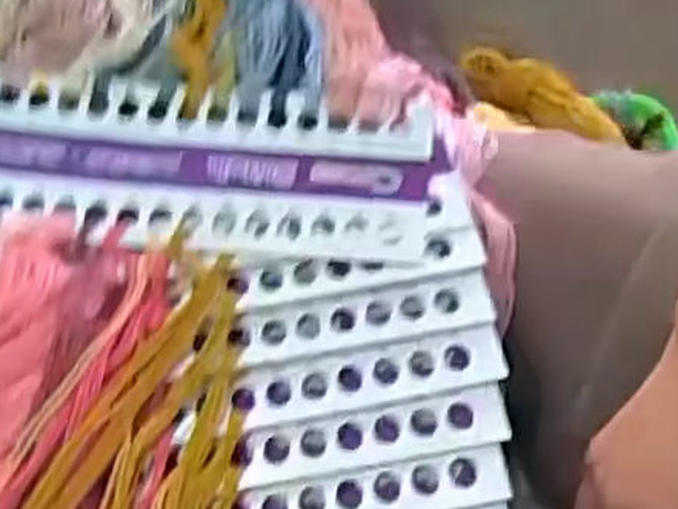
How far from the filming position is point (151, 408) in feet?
1.17

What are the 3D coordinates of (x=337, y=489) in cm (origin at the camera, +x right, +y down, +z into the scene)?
(-0.1, 8.3, 34.2)

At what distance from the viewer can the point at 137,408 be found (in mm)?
347

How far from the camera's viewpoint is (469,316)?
363 mm

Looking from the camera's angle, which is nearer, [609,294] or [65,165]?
[65,165]

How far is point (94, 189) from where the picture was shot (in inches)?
15.75

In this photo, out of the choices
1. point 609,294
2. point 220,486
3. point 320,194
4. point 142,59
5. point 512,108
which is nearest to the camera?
point 220,486

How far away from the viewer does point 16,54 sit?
42.9 centimetres

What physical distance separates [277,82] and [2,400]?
179 mm

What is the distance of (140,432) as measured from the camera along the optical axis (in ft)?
1.14

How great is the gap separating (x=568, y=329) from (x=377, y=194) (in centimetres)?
22.3

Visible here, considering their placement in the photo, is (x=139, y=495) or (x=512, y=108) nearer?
(x=139, y=495)

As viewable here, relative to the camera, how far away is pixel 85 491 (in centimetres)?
33.1

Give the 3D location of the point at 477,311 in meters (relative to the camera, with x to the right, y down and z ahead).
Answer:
(0.052, 0.021, 0.364)

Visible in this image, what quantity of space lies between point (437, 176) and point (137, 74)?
144 millimetres

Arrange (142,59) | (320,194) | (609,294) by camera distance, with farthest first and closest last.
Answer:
(609,294) → (142,59) → (320,194)

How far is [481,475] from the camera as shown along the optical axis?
33.4 centimetres

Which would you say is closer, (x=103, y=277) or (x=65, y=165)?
(x=103, y=277)

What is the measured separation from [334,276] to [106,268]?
8.9cm

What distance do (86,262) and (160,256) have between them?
2.9cm

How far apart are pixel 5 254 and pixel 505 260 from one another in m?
0.29

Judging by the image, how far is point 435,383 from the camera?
351 mm

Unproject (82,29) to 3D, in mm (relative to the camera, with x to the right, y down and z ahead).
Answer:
(-115, -100, 423)
